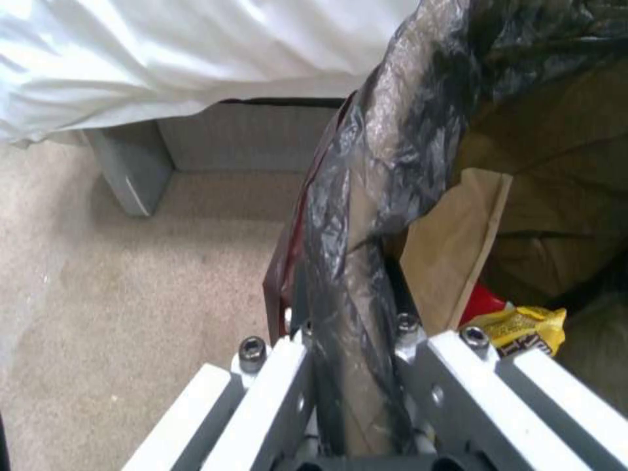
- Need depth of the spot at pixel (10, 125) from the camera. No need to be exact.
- 47 centimetres or so.
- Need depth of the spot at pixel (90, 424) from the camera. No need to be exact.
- 46 centimetres or so.
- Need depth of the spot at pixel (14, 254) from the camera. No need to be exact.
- 60 centimetres or so.
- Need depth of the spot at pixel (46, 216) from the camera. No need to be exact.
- 64 centimetres or so.
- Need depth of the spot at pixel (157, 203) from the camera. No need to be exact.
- 65 centimetres or so.
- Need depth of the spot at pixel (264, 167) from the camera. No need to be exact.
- 67 centimetres or so.
